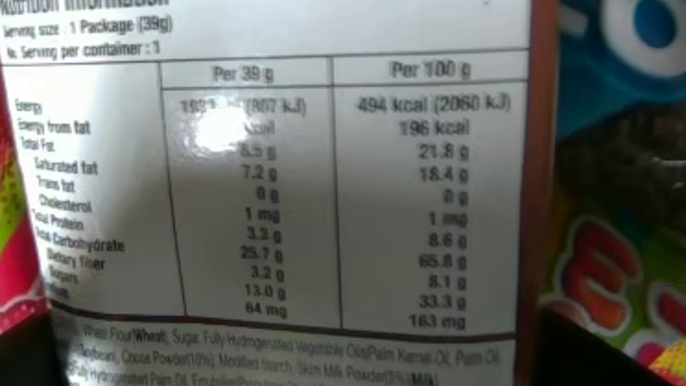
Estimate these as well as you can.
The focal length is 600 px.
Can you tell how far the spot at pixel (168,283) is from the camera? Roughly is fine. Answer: Looks like 3 in.
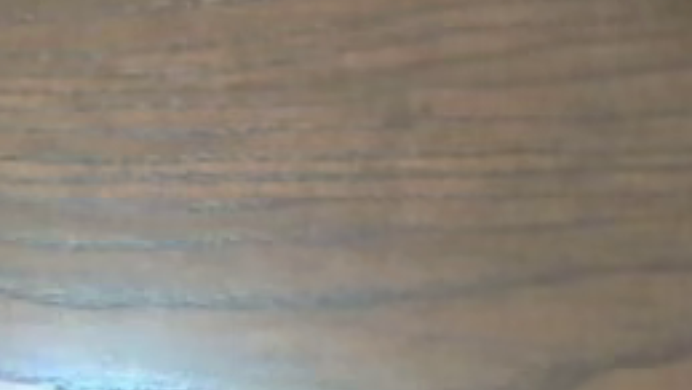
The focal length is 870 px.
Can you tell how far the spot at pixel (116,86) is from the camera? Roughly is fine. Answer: Looks like 10 in.
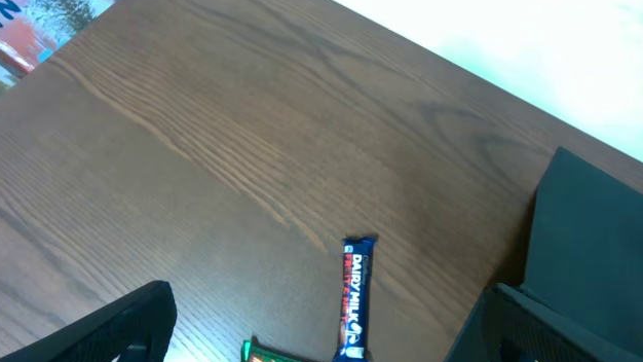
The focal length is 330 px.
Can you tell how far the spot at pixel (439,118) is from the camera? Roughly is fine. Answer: Looks like 19 in.
